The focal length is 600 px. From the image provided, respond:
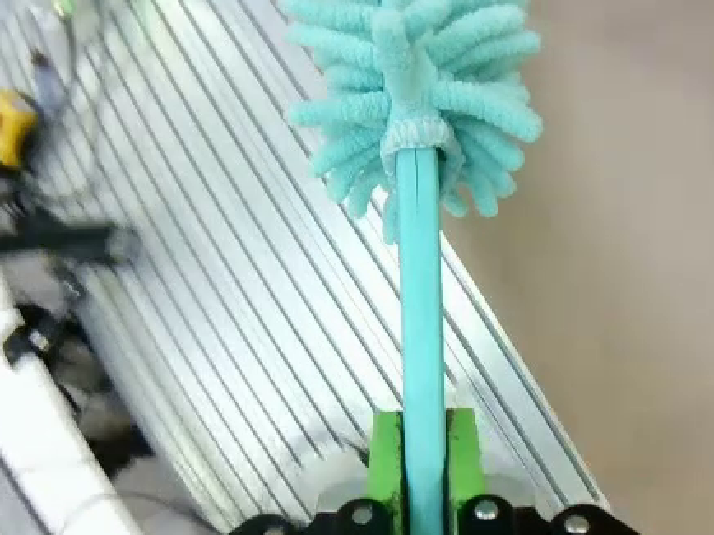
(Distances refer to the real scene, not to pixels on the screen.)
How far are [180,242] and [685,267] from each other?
0.497 m

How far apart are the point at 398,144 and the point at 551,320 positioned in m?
0.290

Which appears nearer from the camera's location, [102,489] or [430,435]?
[430,435]

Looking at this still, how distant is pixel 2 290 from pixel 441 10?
0.709 metres

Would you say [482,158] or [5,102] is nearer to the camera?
[482,158]

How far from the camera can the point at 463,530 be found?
0.098m

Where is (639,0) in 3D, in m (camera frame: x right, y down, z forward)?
(0.180, -0.173, 0.331)

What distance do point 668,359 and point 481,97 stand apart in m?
0.298

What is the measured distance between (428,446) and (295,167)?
0.460m

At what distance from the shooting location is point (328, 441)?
58.7cm

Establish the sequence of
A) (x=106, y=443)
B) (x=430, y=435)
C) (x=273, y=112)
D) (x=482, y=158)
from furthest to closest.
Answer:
(x=106, y=443) > (x=273, y=112) > (x=482, y=158) > (x=430, y=435)

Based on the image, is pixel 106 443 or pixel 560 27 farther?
pixel 106 443

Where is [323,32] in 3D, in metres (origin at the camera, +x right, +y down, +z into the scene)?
(-0.009, -0.060, 0.144)

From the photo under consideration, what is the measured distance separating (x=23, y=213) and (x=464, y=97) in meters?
0.714

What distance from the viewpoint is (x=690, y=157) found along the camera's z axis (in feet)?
1.096

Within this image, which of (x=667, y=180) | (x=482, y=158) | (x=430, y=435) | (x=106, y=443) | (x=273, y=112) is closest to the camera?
(x=430, y=435)

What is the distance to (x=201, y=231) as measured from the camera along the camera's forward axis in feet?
2.034

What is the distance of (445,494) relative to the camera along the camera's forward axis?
0.397 ft

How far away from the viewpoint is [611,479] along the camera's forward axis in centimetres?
38.3

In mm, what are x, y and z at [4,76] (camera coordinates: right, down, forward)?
(-488, -263, 702)

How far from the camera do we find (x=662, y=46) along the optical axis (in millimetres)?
330

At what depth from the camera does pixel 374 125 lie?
146 millimetres

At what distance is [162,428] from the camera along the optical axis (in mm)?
681
